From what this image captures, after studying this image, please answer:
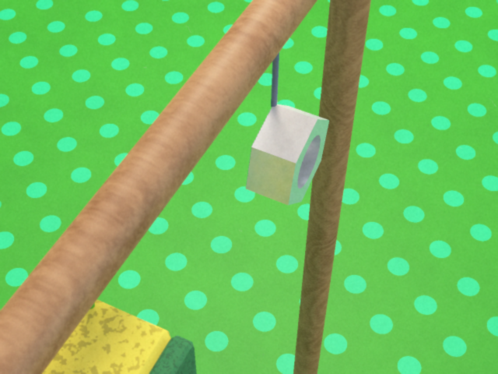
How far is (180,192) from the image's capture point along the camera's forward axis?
843 mm

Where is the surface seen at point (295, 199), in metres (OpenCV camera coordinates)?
(0.017, 0.005, 0.315)

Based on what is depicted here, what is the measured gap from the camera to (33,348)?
19.2cm

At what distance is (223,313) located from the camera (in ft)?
2.479

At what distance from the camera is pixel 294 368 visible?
0.583 meters

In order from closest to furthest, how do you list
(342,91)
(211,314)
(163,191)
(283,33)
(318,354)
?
(163,191) < (283,33) < (342,91) < (318,354) < (211,314)

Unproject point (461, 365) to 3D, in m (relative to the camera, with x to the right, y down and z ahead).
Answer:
(0.178, 0.149, 0.726)

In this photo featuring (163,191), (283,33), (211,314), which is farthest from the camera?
(211,314)

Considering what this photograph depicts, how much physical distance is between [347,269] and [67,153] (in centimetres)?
30.6

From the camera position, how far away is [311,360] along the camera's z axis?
562 mm

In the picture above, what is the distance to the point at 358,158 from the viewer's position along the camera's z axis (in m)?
0.872

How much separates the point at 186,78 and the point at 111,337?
2.434 feet

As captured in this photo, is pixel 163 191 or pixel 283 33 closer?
pixel 163 191

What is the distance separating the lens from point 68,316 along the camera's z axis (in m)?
0.199

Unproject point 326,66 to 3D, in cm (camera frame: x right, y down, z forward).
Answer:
(3.3, -5.2, 37.2)

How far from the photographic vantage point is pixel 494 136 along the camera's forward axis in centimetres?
89.3

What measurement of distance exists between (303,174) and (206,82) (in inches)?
3.55

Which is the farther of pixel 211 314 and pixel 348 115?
pixel 211 314

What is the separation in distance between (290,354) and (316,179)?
0.335 metres

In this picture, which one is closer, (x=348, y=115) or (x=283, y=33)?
(x=283, y=33)

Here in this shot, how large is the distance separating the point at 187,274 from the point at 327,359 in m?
0.148

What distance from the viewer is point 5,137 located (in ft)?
2.909

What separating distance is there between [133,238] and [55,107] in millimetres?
727
